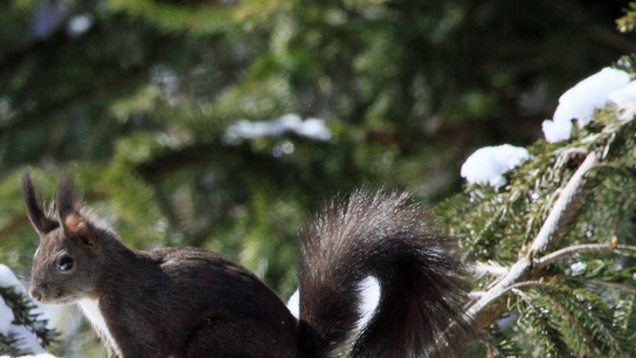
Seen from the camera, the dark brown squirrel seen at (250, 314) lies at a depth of 77.6 cm.
